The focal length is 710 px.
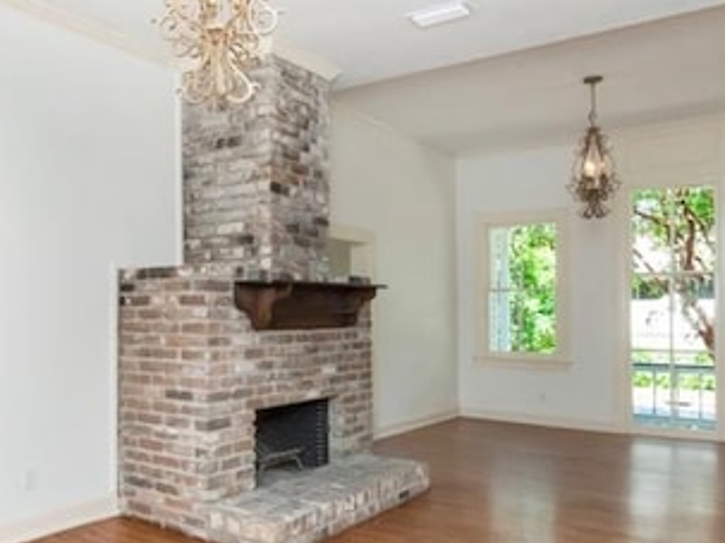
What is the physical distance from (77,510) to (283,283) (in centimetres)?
188

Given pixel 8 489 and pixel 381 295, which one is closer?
pixel 8 489

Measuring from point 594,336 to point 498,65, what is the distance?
12.0 feet

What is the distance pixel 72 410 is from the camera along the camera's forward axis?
4.05 metres

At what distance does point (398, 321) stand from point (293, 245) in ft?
9.80

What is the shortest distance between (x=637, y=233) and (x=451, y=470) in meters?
3.70

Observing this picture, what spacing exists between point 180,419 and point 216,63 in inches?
94.5

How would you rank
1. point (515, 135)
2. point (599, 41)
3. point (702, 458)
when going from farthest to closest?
point (515, 135), point (702, 458), point (599, 41)

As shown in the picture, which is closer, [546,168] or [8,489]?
[8,489]

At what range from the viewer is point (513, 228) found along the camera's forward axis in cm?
889

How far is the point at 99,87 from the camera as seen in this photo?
14.1 ft

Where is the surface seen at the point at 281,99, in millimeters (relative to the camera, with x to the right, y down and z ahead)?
(-564, -1139, 4770)

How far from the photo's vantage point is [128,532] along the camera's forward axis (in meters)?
3.99

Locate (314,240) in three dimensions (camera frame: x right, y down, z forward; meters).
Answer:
(-0.37, -0.22, 5.13)

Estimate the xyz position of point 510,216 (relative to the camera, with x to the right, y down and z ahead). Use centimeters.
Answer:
(167, -62, 882)

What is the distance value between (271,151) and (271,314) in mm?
1109

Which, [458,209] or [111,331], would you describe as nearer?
[111,331]

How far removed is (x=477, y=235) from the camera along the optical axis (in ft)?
29.5

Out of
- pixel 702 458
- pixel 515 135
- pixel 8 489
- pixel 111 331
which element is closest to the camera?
pixel 8 489

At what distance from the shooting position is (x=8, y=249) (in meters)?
3.70

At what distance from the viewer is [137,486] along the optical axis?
426cm

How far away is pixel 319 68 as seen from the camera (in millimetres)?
5134

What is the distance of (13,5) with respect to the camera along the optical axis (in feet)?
12.3
